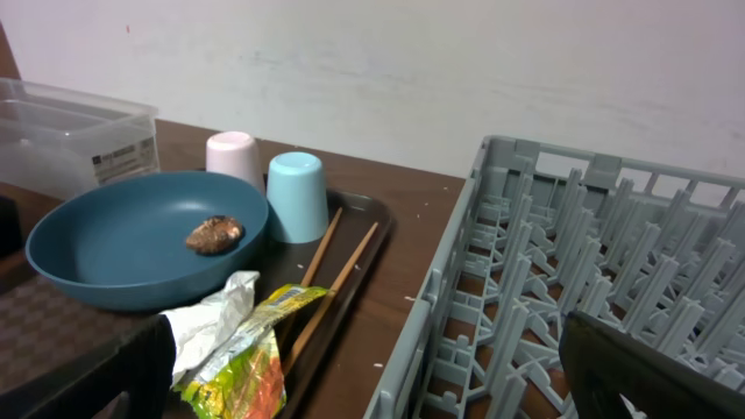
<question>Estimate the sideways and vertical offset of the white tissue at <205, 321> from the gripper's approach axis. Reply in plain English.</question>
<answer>It's 11.7 cm to the left and 11.3 cm down.</answer>
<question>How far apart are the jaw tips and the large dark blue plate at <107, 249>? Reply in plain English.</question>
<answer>The gap is 38.4 cm.</answer>
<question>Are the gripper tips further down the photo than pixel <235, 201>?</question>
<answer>Yes.</answer>
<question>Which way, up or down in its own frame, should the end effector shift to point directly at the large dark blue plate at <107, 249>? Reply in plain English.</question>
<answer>The gripper should go down.</answer>
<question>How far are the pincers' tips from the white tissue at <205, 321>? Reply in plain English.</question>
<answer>Around 21.2 cm to the white tissue at <205, 321>.</answer>
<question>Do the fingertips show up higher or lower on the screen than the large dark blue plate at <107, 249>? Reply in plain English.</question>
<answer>In the image, the fingertips appear lower than the large dark blue plate at <107, 249>.</answer>
